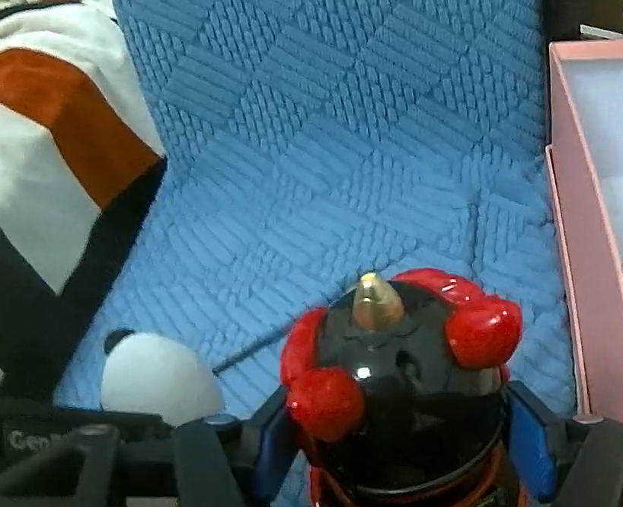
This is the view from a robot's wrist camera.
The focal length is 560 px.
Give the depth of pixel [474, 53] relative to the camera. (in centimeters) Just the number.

38.9

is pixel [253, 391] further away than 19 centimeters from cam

Yes.

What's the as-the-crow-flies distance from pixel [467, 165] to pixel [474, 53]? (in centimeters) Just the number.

9.6

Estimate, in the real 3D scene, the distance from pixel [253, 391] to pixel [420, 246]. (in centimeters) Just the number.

15.6

